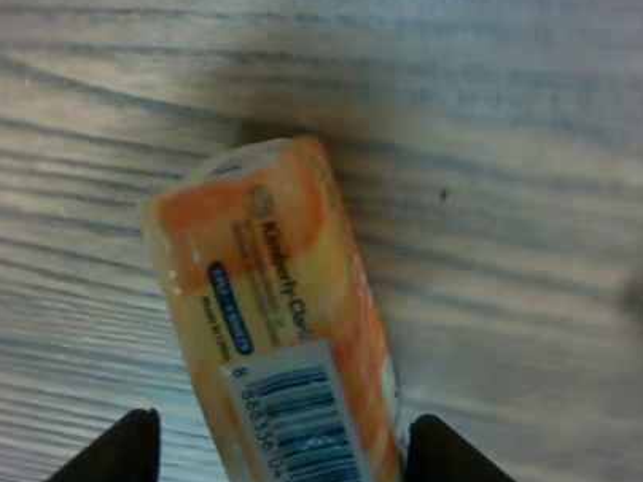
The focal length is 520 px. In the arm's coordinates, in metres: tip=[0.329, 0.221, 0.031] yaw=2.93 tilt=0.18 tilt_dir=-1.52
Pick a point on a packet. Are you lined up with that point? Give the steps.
Packet: at (249, 233)
Going straight down, the gripper lands at: (287, 438)
Error right in the picture ≈ -0.005 m
Error up in the picture ≈ 0.042 m
Picture right, in the arm's axes = (cos(yaw), sin(yaw)) = (cos(2.93), sin(2.93)) = (-0.978, 0.210)
Picture up, in the arm's axes = (-sin(yaw), cos(yaw)) = (-0.210, -0.978)
Move = error right * picture right + error up * picture up = -0.005 * (-0.978, 0.210) + 0.042 * (-0.210, -0.978) = (-0.004, -0.042) m
New position = tip + move = (0.329, 0.221) + (-0.004, -0.042) = (0.325, 0.179) m
Distance to move = sqrt((-0.004)^2 + (-0.042)^2) = 0.042 m
Lined up (within 0.02 m)? 0.042 >= 0.02, so no
